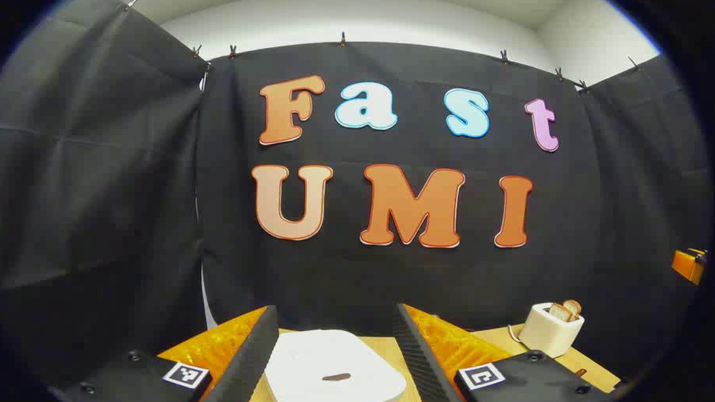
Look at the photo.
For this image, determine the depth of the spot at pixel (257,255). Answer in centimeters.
I'd estimate 95.0 centimeters.
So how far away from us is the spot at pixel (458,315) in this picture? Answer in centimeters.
That's 83.6 centimeters.
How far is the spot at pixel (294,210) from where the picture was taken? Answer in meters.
Approximately 0.910 meters.
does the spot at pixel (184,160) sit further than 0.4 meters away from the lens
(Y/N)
Y.
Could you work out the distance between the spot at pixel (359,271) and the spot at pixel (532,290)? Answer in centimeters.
~76.6 centimeters
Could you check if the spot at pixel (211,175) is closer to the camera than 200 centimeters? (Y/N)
Y.
